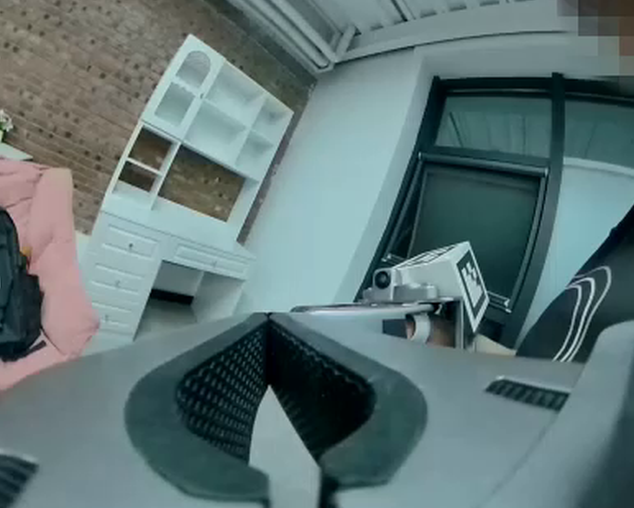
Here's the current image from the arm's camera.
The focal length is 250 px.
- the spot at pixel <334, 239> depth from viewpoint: 159cm
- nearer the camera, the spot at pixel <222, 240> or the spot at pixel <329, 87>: the spot at pixel <222, 240>
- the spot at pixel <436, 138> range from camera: 173cm
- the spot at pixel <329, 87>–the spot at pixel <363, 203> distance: 129cm
